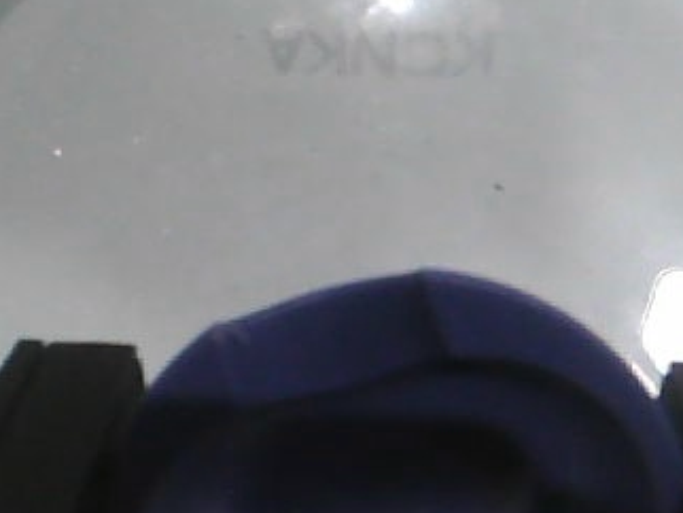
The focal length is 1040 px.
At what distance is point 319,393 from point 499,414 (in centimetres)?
1.7

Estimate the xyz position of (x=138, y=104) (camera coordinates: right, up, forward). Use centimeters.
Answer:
(-3.0, 2.3, 15.8)

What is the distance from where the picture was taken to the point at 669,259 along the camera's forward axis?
0.162 m

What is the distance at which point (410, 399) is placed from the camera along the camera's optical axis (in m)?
0.096

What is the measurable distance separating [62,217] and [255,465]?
0.078 meters

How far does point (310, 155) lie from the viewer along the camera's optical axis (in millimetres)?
159

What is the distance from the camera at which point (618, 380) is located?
9.3 centimetres

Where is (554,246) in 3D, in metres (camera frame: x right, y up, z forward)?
(0.033, 0.001, 0.162)

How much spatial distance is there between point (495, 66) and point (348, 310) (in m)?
0.073

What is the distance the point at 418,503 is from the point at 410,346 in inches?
0.65

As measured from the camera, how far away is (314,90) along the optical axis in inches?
6.16

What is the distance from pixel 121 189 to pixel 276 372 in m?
0.075

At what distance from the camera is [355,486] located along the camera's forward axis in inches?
3.92

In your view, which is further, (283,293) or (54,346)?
(283,293)

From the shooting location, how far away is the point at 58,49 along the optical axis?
15.6 centimetres

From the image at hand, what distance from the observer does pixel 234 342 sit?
0.309 ft

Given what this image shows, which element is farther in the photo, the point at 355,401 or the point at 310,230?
the point at 310,230

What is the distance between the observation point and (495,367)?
0.093 metres

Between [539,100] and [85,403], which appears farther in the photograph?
[539,100]

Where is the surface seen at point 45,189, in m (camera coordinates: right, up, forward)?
(-0.045, 0.010, 0.162)
